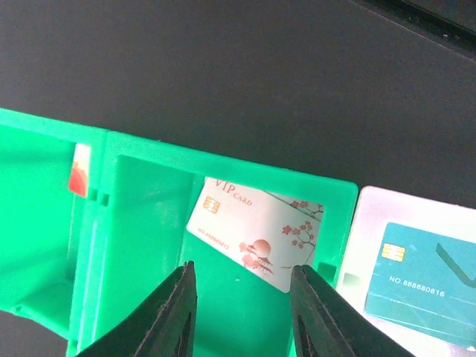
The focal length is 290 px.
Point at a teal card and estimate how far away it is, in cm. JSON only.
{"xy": [422, 290], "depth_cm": 16.2}
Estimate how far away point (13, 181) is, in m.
0.21
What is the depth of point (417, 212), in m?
0.16
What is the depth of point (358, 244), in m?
0.17
